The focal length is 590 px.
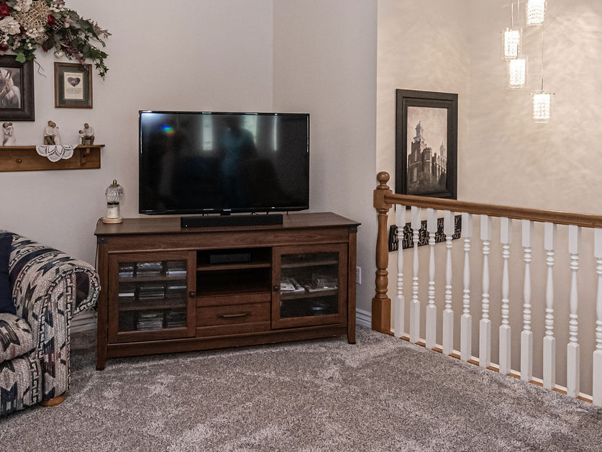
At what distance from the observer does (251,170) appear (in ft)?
12.1

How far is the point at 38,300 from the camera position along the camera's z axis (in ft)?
9.19

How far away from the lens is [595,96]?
3758 millimetres

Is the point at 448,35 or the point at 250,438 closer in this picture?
the point at 250,438

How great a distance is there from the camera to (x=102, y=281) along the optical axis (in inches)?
129

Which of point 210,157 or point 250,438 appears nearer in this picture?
point 250,438

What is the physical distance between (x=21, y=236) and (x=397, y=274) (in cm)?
235

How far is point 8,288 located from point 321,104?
7.68ft

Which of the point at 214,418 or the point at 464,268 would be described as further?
the point at 464,268

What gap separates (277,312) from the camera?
360 centimetres

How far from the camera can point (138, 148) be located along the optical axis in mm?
3654

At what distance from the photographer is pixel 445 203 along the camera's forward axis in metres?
3.30

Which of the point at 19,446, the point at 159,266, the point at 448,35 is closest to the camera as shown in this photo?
the point at 19,446

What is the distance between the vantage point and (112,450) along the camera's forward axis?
8.00 feet

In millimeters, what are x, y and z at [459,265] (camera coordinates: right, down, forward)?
(1128, 255, 4240)

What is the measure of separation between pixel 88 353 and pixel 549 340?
256 cm

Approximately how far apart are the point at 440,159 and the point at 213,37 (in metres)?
1.91

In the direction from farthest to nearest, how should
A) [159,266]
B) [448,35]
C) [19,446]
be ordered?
[448,35] > [159,266] > [19,446]

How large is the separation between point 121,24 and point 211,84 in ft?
2.53

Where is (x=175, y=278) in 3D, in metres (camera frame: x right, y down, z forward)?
(-0.71, 0.28, 3.41)

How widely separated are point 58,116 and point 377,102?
81.1 inches

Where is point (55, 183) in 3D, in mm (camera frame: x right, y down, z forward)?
(-1600, -294, 3872)

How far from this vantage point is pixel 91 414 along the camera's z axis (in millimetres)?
2764
